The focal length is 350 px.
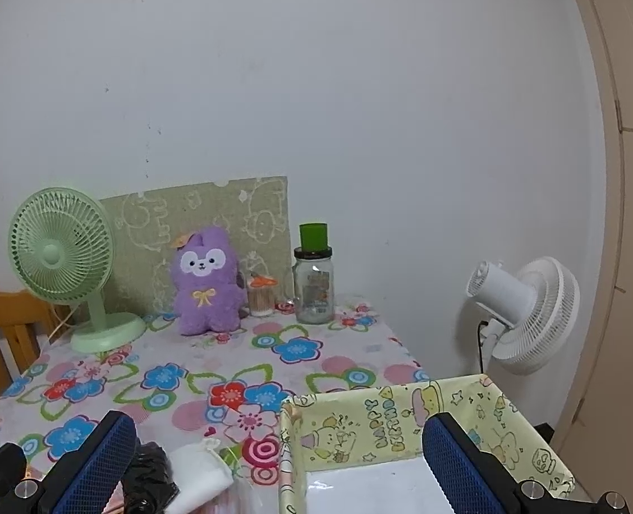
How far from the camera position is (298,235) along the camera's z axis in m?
0.766

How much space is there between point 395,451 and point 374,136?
2.142ft

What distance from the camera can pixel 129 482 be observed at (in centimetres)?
20.9

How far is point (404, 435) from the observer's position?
0.280 m

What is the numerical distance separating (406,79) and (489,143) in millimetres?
270

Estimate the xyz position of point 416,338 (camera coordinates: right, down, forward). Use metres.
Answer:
(0.267, 0.207, 0.868)

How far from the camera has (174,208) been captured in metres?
0.704

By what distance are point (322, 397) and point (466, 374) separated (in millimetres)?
827

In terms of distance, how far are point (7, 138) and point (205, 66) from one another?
533 millimetres

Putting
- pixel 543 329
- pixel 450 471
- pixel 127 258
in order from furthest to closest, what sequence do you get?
pixel 127 258 → pixel 543 329 → pixel 450 471

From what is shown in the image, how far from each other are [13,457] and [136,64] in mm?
794

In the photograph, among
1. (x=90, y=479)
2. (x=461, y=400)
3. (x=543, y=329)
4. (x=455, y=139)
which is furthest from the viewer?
(x=455, y=139)

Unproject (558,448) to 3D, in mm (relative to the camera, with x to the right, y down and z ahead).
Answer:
(1028, 708, 997)

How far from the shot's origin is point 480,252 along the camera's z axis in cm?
85.1

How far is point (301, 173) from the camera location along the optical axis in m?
0.740

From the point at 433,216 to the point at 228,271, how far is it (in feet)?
1.635

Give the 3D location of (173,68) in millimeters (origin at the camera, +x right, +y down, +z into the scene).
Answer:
(-295, -434, 639)

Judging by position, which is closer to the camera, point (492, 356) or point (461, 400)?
point (461, 400)

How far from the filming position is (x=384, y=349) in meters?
0.547

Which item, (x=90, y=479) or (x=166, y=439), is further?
(x=166, y=439)

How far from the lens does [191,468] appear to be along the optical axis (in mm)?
250

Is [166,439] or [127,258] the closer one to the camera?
[166,439]

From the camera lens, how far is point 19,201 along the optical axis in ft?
2.010
